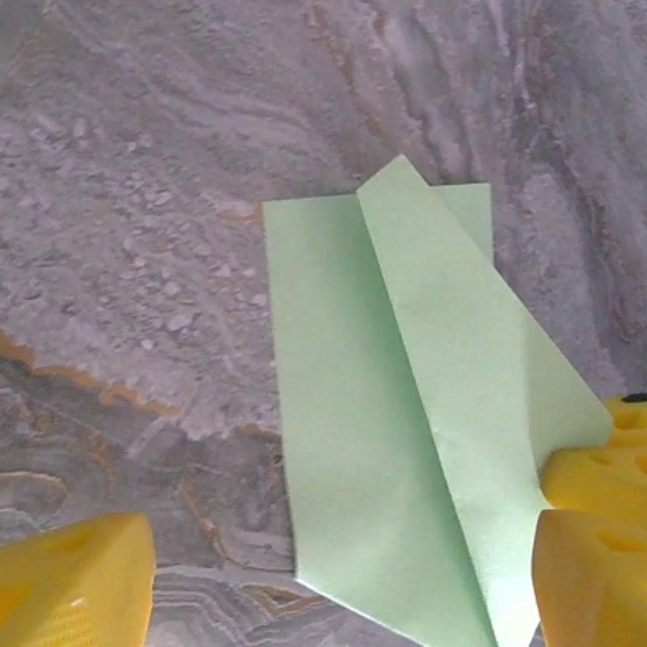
The gap from the gripper tips to the paper at column 390, row 407 is around 10.6 cm.
